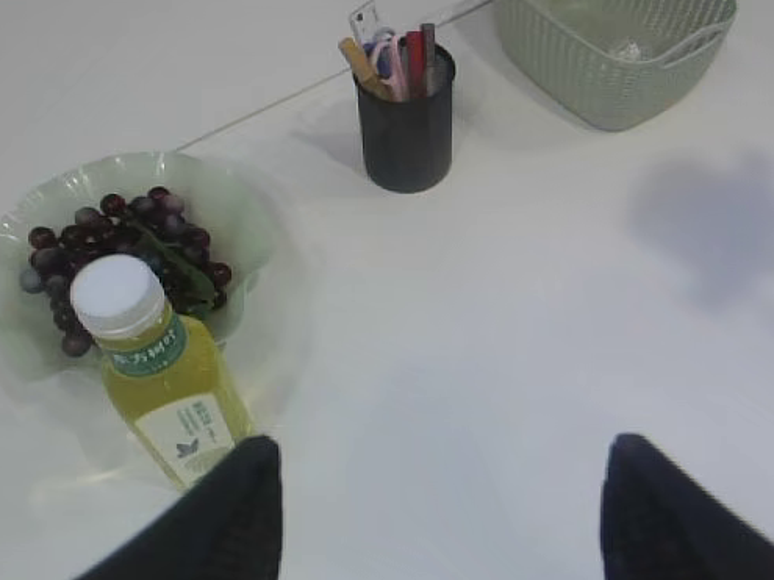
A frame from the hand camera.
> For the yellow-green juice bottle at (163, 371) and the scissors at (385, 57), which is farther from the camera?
The scissors sits farther back.
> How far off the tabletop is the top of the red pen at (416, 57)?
Its top is 11.3 centimetres up.
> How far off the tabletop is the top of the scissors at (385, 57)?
Its top is 11.7 centimetres up.
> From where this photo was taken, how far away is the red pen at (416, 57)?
63.0 centimetres from the camera.
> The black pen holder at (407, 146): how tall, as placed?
I'd say 9.5 centimetres.
